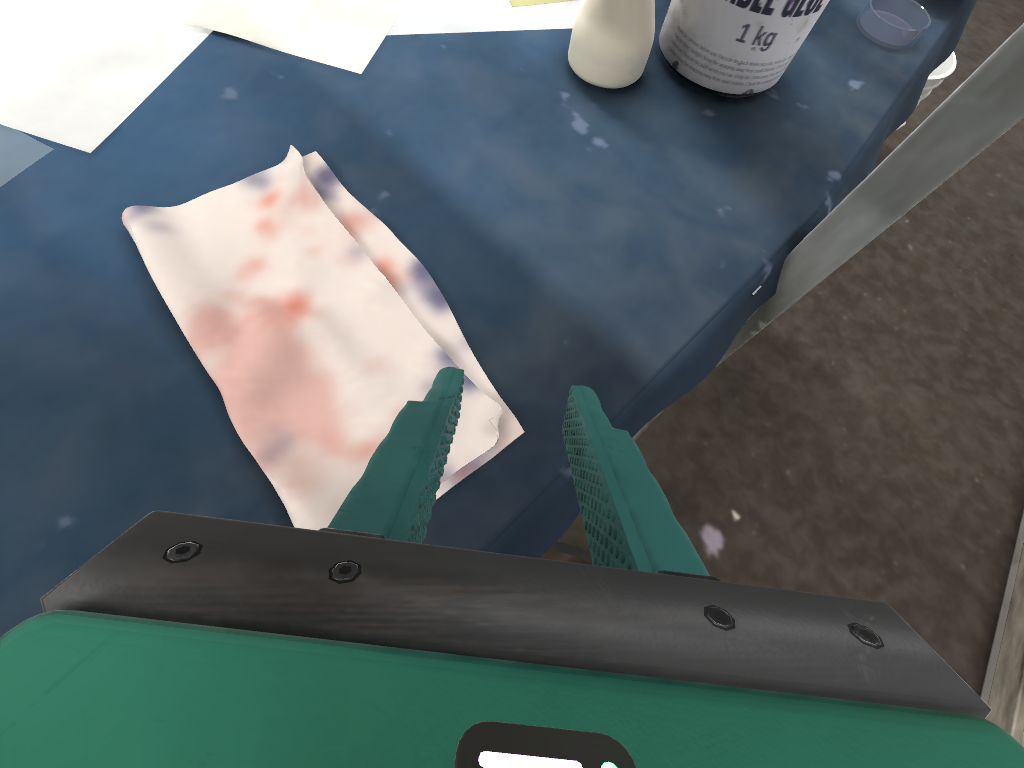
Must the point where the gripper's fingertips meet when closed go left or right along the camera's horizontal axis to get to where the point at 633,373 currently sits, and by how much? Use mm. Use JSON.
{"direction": "right", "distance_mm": 73}

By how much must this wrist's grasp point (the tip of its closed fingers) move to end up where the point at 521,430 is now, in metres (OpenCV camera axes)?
(0.004, 0.018, 0.044)

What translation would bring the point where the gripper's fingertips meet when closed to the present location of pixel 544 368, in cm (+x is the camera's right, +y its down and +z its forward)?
(1.9, -1.7, 6.1)

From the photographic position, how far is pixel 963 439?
1.097m

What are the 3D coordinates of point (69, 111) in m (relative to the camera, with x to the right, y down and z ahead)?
(-0.308, -0.190, 0.311)

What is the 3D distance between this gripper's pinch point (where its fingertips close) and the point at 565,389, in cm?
6.5

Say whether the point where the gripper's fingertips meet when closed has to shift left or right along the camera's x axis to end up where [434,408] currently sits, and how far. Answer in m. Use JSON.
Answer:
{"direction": "left", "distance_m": 0.028}

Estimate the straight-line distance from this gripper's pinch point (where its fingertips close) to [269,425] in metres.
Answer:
0.133

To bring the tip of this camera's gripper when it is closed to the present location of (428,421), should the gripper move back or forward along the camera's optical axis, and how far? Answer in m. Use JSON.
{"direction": "back", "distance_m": 0.064}

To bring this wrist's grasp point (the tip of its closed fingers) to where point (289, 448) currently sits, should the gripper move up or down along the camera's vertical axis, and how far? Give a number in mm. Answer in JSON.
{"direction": "down", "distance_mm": 26}

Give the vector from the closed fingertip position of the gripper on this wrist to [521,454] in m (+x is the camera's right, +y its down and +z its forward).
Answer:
(0.004, 0.031, 0.040)

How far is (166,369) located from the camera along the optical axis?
0.814 feet

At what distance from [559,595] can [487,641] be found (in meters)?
0.014

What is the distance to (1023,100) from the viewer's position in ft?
0.664

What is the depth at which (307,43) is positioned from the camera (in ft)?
1.178

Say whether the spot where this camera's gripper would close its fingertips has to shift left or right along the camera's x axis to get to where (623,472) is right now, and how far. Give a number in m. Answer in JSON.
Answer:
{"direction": "right", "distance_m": 0.032}

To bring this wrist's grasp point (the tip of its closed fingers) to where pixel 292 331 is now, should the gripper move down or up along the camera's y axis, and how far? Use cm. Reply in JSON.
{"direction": "up", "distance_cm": 3.7}

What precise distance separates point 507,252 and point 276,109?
20.8 cm

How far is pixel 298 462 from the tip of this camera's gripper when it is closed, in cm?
11.6

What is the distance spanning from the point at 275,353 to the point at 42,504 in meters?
0.128
